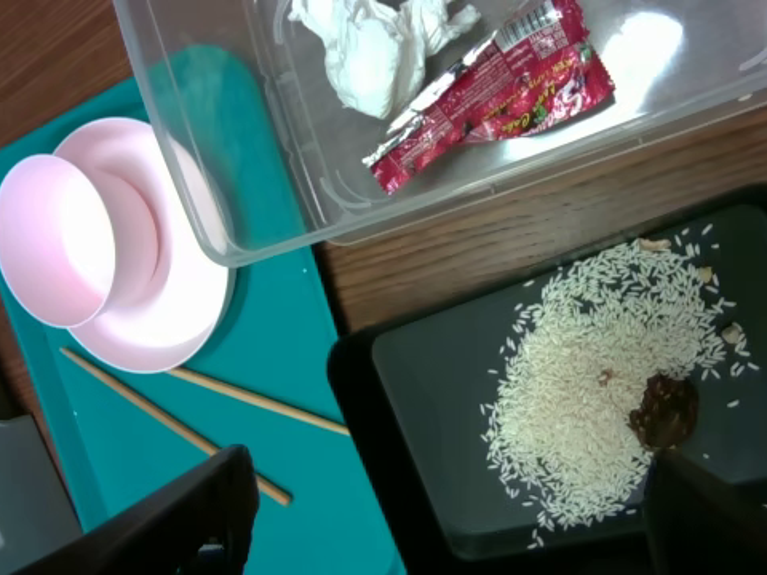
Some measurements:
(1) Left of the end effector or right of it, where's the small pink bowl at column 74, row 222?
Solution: It's left for the small pink bowl at column 74, row 222.
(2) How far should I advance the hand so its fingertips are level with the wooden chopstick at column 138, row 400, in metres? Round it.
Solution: Still 0.27 m.
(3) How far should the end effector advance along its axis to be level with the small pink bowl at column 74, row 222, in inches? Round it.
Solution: About 12 in along the axis.
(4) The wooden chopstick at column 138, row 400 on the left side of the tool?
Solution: Yep
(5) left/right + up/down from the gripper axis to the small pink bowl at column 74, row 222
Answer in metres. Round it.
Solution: The sideways and vertical offset from the gripper's axis to the small pink bowl at column 74, row 222 is 0.29 m left and 0.05 m down.
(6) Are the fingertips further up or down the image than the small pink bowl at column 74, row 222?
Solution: In the image, the fingertips appear further down.
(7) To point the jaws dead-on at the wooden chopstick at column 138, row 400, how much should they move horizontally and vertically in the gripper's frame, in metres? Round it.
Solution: Move the gripper 0.25 m left and 0.19 m down.
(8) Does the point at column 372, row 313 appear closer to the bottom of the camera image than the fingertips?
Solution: Nope.
